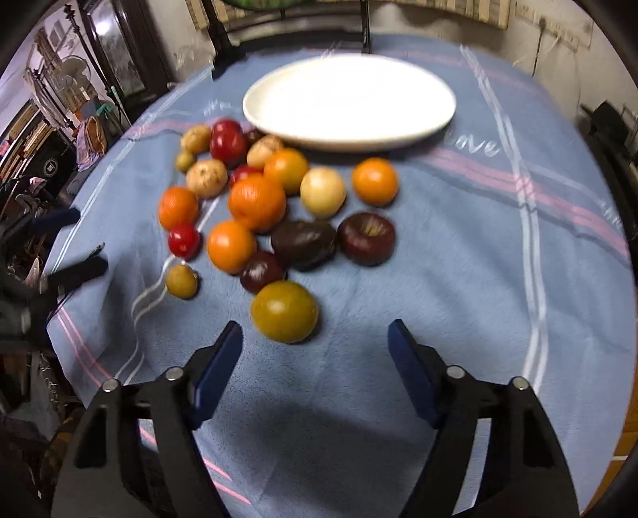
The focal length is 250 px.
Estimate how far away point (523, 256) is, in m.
0.150
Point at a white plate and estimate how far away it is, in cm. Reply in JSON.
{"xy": [346, 101], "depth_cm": 26.0}
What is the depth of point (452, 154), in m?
0.206
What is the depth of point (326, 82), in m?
0.291
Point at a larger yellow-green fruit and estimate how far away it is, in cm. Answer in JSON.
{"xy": [284, 312], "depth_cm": 13.2}
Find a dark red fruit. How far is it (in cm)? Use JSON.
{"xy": [184, 240], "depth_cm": 18.5}
